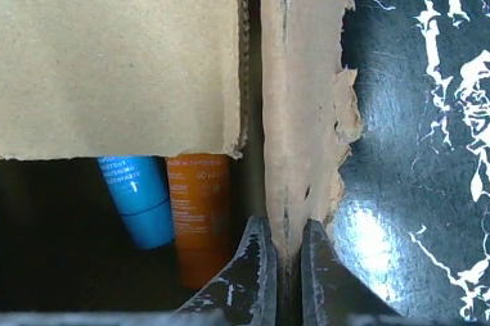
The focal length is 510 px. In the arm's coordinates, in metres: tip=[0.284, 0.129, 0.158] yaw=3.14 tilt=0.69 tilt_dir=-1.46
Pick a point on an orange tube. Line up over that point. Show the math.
Orange tube: pixel (197, 176)
Where the gripper would land: (292, 235)
Offset right in the image ≈ -0.061 m
Offset up in the image ≈ -0.005 m, ignoring height (the point only appears above the landing spot because of the viewpoint)
Image right, in the arm's axes = (cos(yaw), sin(yaw)) = (cos(3.14), sin(3.14)) = (-1.000, 0.002)
Image up, in the arm's axes = (-sin(yaw), cos(yaw)) = (-0.002, -1.000)
Move = offset right · image right + offset up · image up = -0.061 · (-1.000, 0.002) + (-0.005) · (-0.002, -1.000) = (0.061, 0.005) m
New position = tip + move = (0.284, 0.129) + (0.061, 0.005) = (0.345, 0.134) m
Distance to move = √(0.061² + 0.005²) = 0.061 m
Lined up before moving (within 0.02 m)? 0.061 ≥ 0.02, so no
